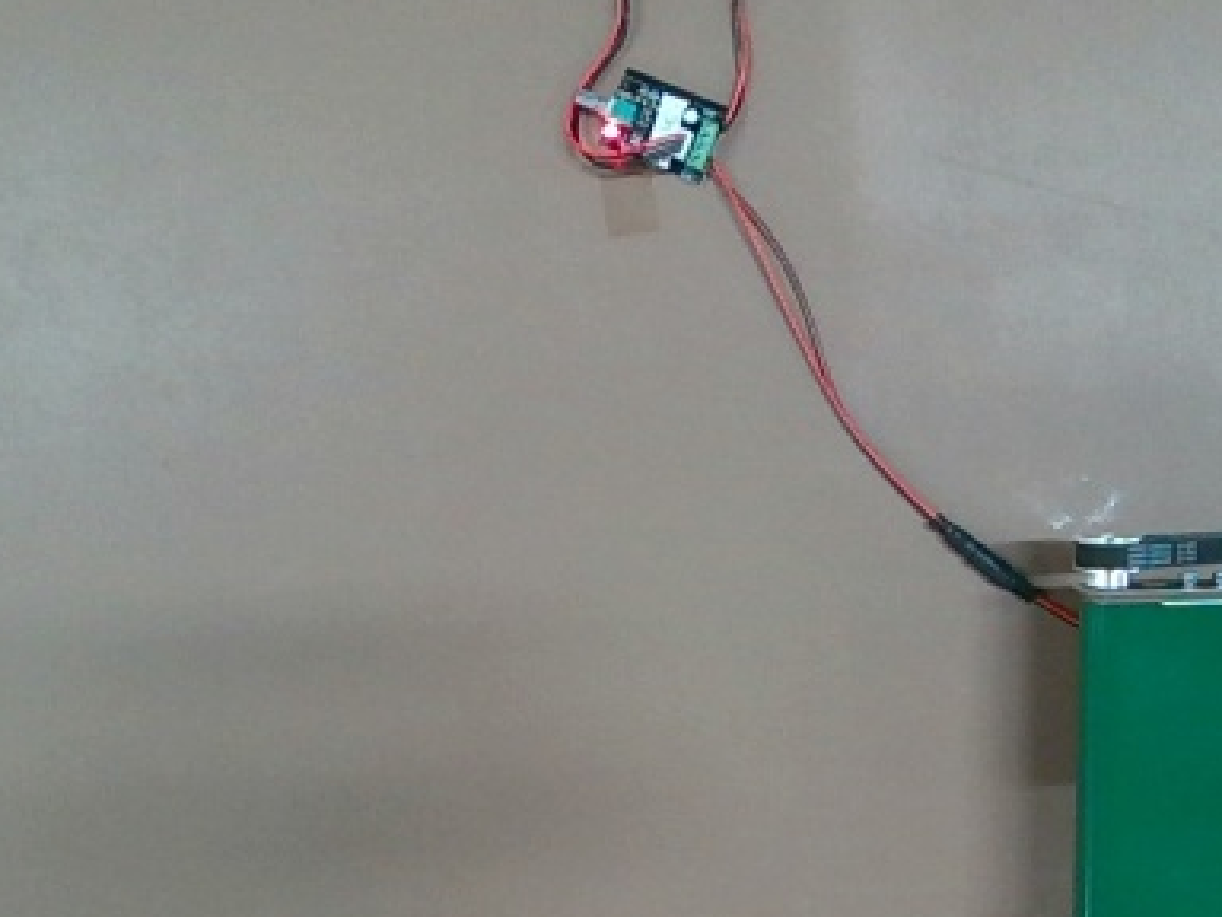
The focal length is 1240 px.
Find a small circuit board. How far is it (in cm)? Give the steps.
Position in the image: (669, 128)
Opposite edges: (606, 105), (713, 146)
Size in pixels = √((713 - 606)² + (146 - 105)²) = 115 px
Real size ≈ 5.0 cm
Depth = focal length · real size / size in pixels = 1240 · 5.0 / 115 = 53.9 cm
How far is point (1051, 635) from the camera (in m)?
0.581
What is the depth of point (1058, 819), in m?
0.595
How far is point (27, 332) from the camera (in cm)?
57.8
